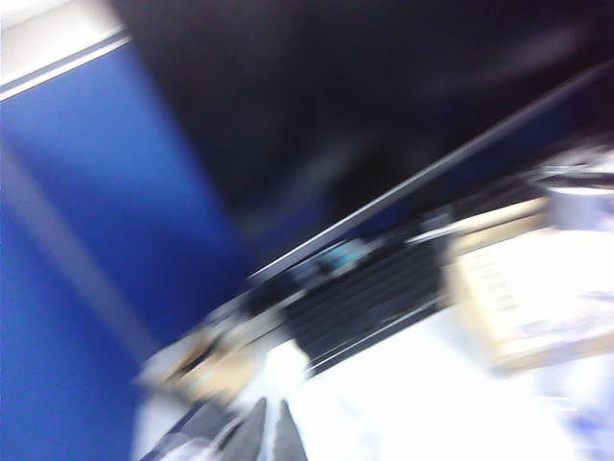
nearer the camera, point 568,385 or point 56,232: Point 568,385
more remote of point 251,317 and point 349,25: Point 251,317
farther one between point 469,47 and point 470,303: Point 469,47
viewer distance to point 84,363: 54.6 cm
